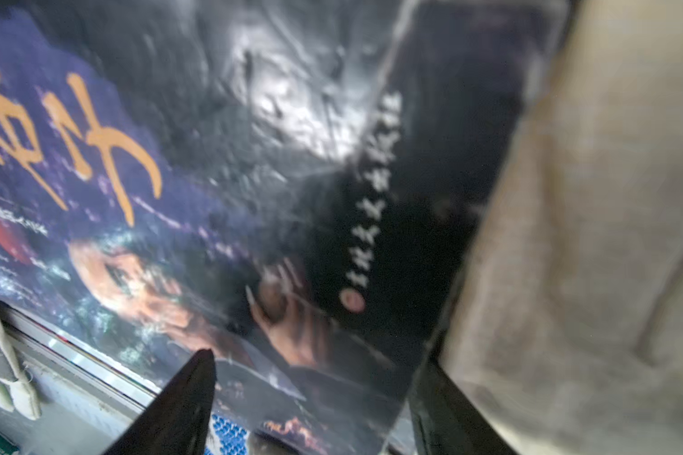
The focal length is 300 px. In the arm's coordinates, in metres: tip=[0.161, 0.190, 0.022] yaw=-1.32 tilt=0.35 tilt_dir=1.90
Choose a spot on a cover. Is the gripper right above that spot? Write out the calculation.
Cover: pixel (213, 168)
Where the gripper would land: (305, 368)
Offset right in the image ≈ -0.020 m
Offset up in the image ≈ 0.062 m
Image right, in the arm's axes = (cos(yaw), sin(yaw)) = (cos(-1.32), sin(-1.32)) = (0.248, -0.969)
Image up, in the arm's axes = (-sin(yaw), cos(yaw)) = (0.969, 0.248)
Move = offset right · image right + offset up · image up = -0.020 · (0.248, -0.969) + 0.062 · (0.969, 0.248) = (0.055, 0.035) m
New position = tip + move = (0.161, 0.190) + (0.055, 0.035) = (0.216, 0.225) m
Length of the move = √(0.055² + 0.035²) = 0.065 m
Lined up (within 0.02 m)? 0.065 ≥ 0.02, so no
